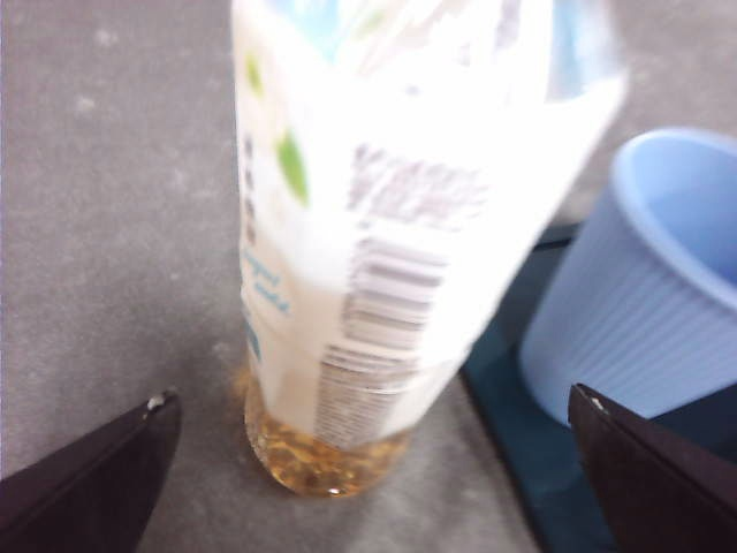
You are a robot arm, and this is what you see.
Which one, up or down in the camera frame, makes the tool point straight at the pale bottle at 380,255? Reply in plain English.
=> Nudge it up.
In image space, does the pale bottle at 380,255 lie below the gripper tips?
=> No.
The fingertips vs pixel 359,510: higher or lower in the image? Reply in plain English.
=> The fingertips are higher in the image.
